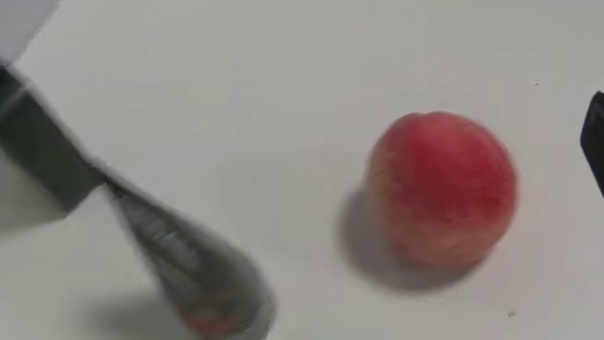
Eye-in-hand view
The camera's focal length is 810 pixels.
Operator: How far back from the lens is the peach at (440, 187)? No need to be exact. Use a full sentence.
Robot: Measured from the camera, the peach at (440, 187) is 38 cm away.
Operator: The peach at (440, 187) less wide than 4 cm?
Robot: no
